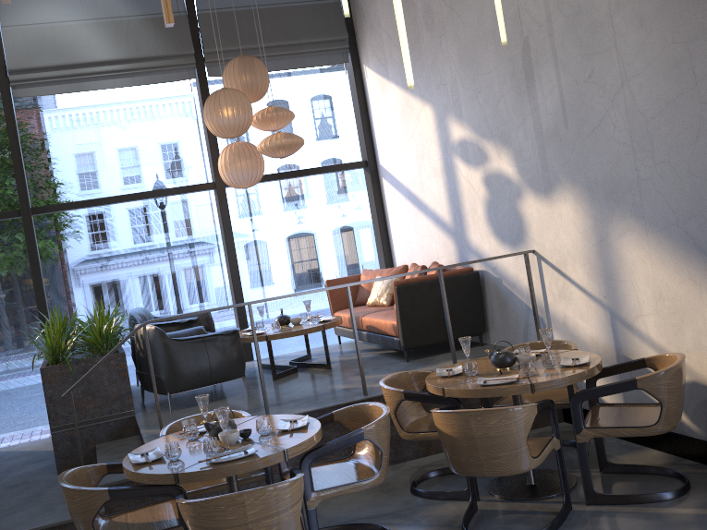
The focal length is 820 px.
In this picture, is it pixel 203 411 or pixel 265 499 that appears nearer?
pixel 265 499

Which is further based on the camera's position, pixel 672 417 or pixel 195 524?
pixel 672 417

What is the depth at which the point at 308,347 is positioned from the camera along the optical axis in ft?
28.0

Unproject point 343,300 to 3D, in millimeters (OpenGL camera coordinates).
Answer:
(-117, -400, -9264)

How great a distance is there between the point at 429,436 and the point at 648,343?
1.60 meters

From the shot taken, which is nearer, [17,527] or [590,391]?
[590,391]

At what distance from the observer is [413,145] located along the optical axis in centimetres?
853

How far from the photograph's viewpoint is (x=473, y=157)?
24.1ft

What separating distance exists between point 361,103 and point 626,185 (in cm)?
463

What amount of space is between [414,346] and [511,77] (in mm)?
2476

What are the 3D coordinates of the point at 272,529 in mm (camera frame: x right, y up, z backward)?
(-352, -1142, -3550)

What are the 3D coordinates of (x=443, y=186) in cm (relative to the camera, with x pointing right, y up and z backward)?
(87, 76, -803)

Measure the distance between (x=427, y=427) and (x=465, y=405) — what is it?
1.04 metres

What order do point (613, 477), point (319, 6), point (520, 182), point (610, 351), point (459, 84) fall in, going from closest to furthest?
point (613, 477)
point (610, 351)
point (520, 182)
point (459, 84)
point (319, 6)

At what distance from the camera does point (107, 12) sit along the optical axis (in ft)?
28.4

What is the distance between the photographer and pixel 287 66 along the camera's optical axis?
931 cm

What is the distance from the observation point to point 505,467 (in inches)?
171

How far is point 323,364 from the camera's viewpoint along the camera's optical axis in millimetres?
7724

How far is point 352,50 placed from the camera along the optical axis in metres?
9.53

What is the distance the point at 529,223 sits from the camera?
667 cm

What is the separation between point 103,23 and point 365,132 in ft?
10.4

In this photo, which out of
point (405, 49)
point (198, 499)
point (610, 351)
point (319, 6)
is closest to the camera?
point (198, 499)

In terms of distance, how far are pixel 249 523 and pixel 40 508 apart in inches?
118
